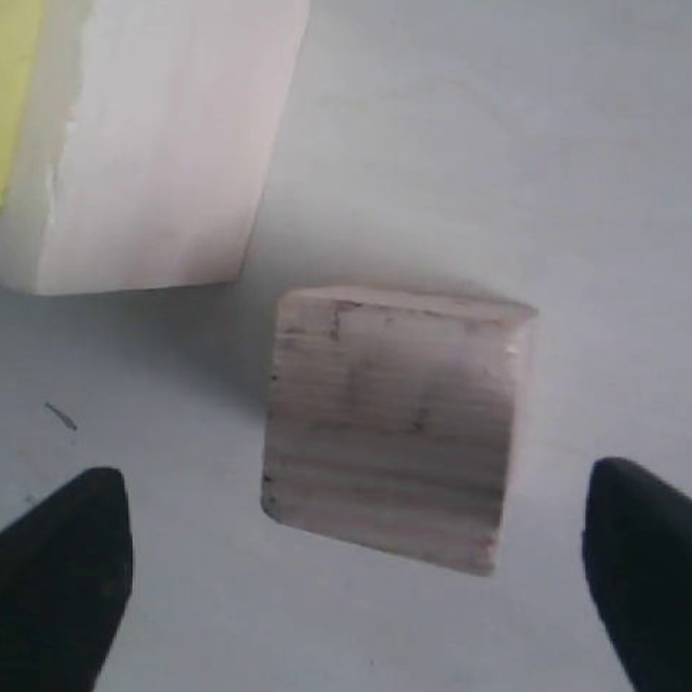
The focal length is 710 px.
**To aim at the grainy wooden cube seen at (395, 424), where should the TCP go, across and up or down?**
right: 0.008 m, up: 0.004 m

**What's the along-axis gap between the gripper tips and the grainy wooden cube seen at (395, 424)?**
0.025 m

